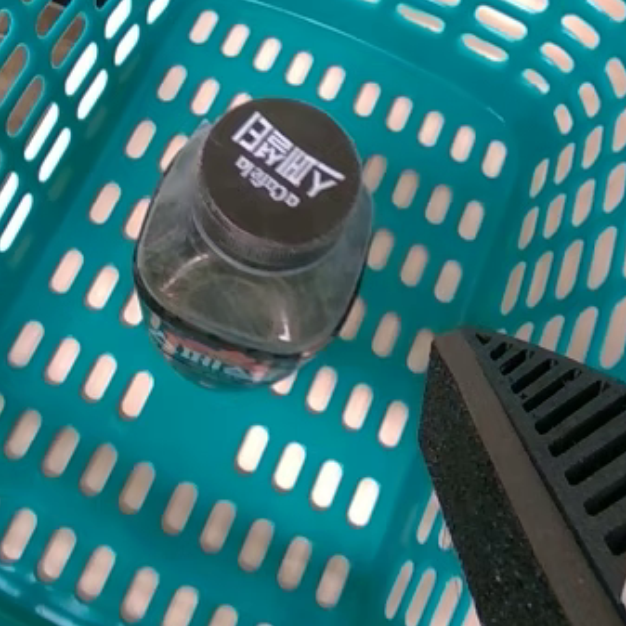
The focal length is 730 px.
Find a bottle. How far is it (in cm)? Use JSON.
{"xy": [260, 216], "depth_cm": 16.7}
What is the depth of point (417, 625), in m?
0.255
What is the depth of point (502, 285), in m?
0.325
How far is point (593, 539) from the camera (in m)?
0.074
